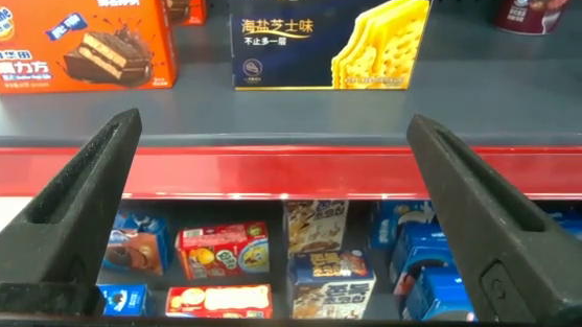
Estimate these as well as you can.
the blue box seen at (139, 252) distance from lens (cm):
59
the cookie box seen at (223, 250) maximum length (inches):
6
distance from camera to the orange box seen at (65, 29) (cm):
28
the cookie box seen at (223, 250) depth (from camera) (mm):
578
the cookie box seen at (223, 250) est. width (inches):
4
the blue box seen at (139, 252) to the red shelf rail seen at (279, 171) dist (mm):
433
